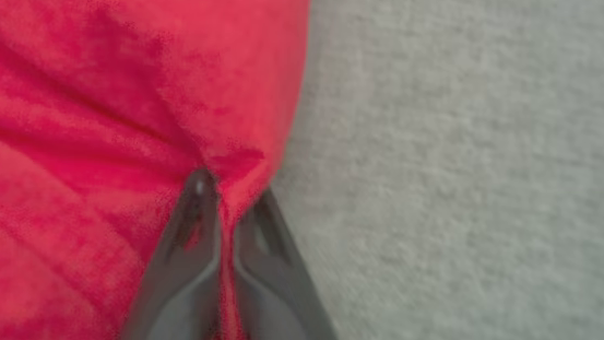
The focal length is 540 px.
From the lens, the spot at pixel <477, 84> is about 5 inches away.
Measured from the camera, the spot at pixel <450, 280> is 4 inches away.
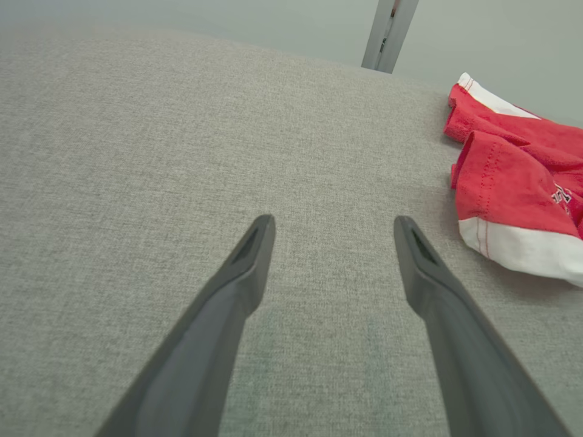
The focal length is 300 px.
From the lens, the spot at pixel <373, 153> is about 9 inches away.
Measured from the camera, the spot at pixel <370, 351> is 5 inches away.
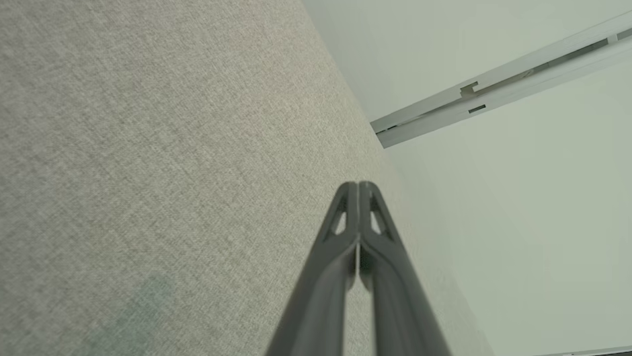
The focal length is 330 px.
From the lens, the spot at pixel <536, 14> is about 21 inches away.
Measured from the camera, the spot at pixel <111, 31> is 6 inches away.
